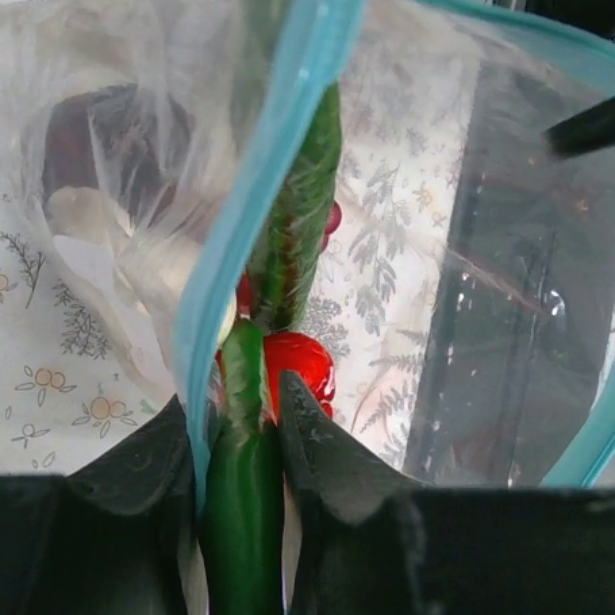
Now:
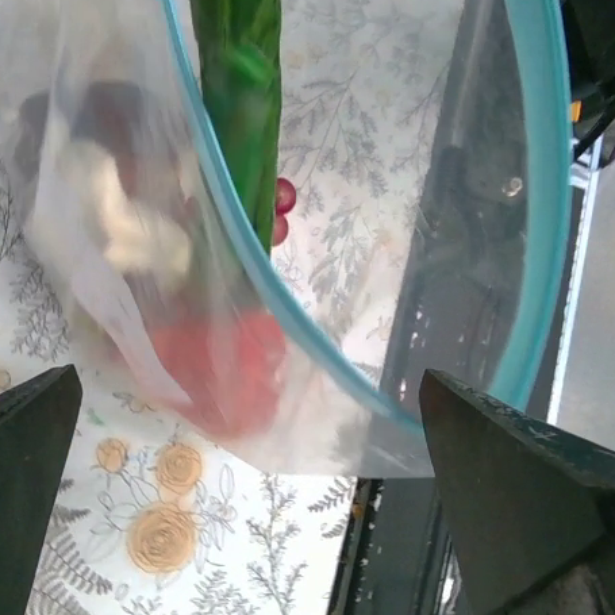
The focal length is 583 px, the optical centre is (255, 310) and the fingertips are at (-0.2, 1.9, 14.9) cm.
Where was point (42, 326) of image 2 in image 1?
[88, 326]
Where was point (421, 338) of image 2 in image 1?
[467, 300]
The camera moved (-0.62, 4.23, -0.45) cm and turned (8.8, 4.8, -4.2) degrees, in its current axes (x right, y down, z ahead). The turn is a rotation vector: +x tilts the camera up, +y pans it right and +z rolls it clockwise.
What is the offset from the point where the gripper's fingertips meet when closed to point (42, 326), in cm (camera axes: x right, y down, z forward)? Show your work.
Match in image 1: (88, 326)
Lens distortion: small
With the camera's turn undone = (88, 326) rotated by (-8.8, -4.8, 4.2) degrees = (27, 404)
Parallax in y = 404 - 326 = 78 px
Pixels from centre = 404 - 310 = 94 px
Depth = (focal length * move down - pixels from centre * move ahead) / parallax = (583 * 4.23 - 94 * (-0.45)) / 78 = (2466.09 - (-42.3)) / 78 = 2508.39 / 78 = 32.2 cm
Right of the camera = (x - centre x) * depth / focal length = (42 - 255) * 32.2 / 583 = -11.8 cm
Down from the camera = (y - centre y) * depth / focal length = (326 - 310) * 32.2 / 583 = 0.9 cm
From the fingertips = (right, down, depth) - fingertips = (-11.8, 0.9, 32.2) - (-0.2, 1.9, 14.9) = (-11.6, -1.0, 17.3) cm
Between the fingers? no
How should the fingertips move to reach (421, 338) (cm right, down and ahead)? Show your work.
Match in image 1: (467, 300)
Lens distortion: small
With the camera's turn undone = (467, 300) rotated by (-8.8, -4.8, 4.2) degrees = (412, 403)
Parallax in y = 403 - 338 = 65 px
Pixels from centre = 403 - 310 = 93 px
Depth = (focal length * move down - pixels from centre * move ahead) / parallax = (583 * 4.23 - 93 * (-0.45)) / 65 = (2466.09 - (-41.85)) / 65 = 2507.94 / 65 = 38.6 cm
Right of the camera = (x - centre x) * depth / focal length = (421 - 255) * 38.6 / 583 = 11.0 cm
Down from the camera = (y - centre y) * depth / focal length = (338 - 310) * 38.6 / 583 = 1.9 cm
From the fingertips = (right, down, depth) - fingertips = (11.0, 1.9, 38.6) - (-0.2, 1.9, 14.9) = (11.2, 0.0, 23.7) cm
Between the fingers? no
